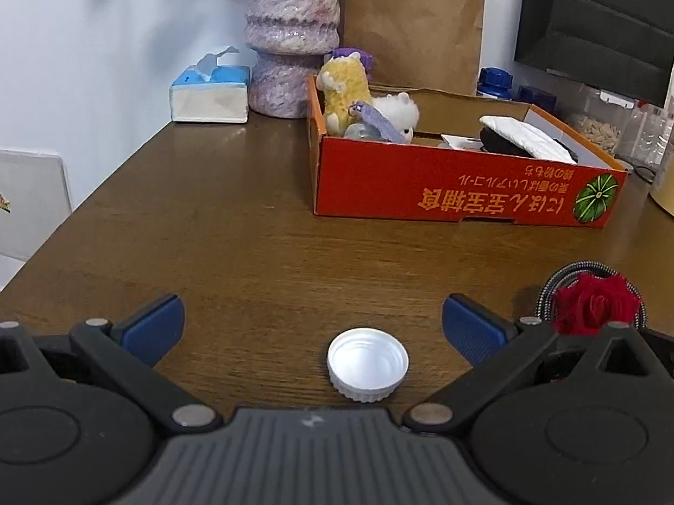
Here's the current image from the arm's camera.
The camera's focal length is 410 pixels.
[request] Check whether the width of the tissue box at [197, 98] is under 5 centimetres. Yes or no?
[reply] no
[request] What distance separates the small white ribbed plastic cup from the camera? Tell me briefly.
[reply] Approximately 18.8 centimetres.
[request] I'd like the distance from the camera to the rose at [592, 301]. Tell me briefly.
[reply] 18.3 centimetres, roughly.
